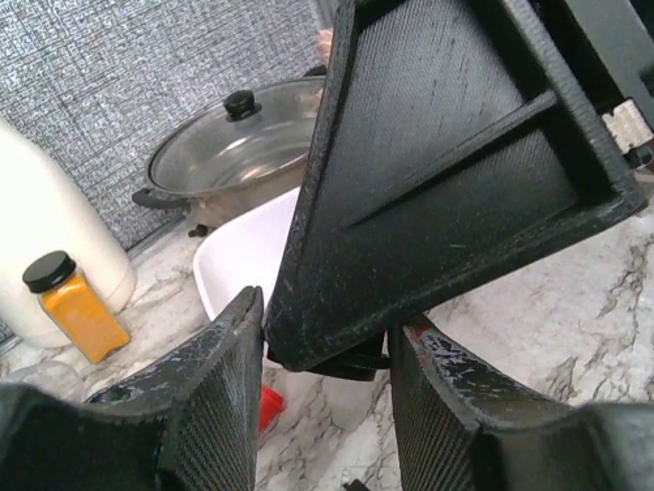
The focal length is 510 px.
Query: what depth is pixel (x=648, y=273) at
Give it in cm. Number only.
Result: 38.1
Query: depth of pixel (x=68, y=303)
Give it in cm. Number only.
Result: 45.4
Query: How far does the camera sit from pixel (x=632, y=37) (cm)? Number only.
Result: 10.0
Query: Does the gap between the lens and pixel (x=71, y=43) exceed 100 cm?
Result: No.
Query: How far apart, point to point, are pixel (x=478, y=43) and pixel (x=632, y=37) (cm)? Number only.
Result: 3.2
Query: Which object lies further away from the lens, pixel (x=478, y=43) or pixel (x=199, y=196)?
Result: pixel (x=199, y=196)
